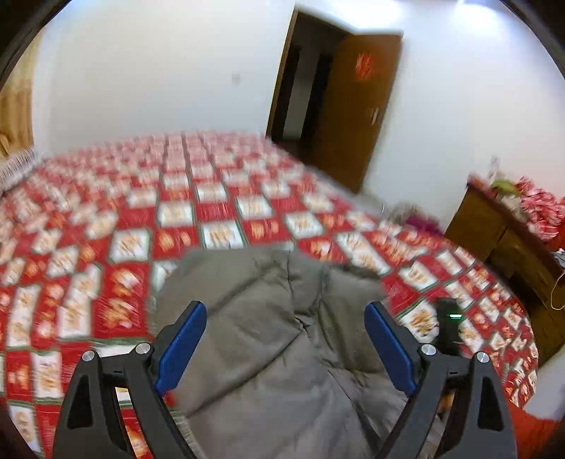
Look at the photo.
How far does the spot at (x=338, y=159) lie from the point of view of this shot?
=> approx. 7.9 ft
what depth is the spot at (x=267, y=195) at
=> approx. 2.0 ft
Estimate how far from the lens the spot at (x=367, y=180) is.
=> approx. 7.2 ft
